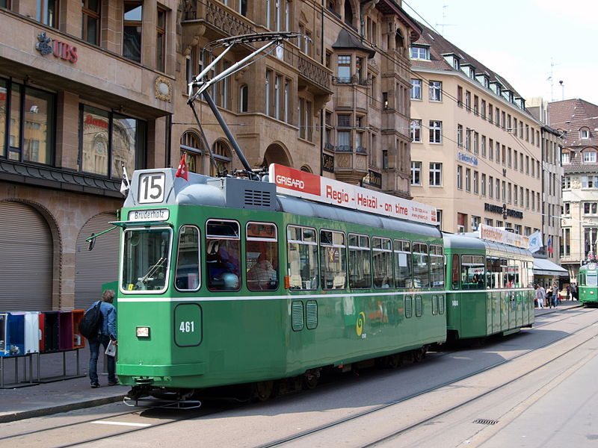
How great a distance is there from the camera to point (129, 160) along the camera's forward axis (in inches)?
909

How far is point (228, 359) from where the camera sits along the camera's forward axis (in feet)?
36.7

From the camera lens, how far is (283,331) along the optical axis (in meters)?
12.0

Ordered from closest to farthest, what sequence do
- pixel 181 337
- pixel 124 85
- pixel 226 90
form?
pixel 181 337 < pixel 124 85 < pixel 226 90

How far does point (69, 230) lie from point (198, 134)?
6461 millimetres

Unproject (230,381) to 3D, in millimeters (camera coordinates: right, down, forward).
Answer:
(-933, 2157, 11203)

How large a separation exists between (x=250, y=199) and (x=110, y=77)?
10.4 m

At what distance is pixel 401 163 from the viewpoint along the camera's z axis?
147ft

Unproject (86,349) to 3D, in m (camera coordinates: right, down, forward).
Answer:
(-5.37, 3.16, 20.72)

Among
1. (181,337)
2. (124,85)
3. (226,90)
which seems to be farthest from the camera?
(226,90)

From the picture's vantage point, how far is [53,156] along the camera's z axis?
2023 centimetres

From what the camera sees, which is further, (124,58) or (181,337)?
(124,58)

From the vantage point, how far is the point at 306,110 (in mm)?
33438

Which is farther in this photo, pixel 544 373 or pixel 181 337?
pixel 544 373

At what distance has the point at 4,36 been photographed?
57.8 ft

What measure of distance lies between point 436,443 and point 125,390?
604 cm

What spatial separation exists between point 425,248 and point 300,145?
47.0 ft

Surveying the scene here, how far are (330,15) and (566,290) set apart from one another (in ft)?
159

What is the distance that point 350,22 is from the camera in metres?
39.8

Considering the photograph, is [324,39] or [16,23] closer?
[16,23]

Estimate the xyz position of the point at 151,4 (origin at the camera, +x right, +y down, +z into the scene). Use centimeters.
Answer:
(-408, -609, 2270)

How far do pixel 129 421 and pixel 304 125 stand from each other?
2365 centimetres

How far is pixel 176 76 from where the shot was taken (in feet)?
79.6
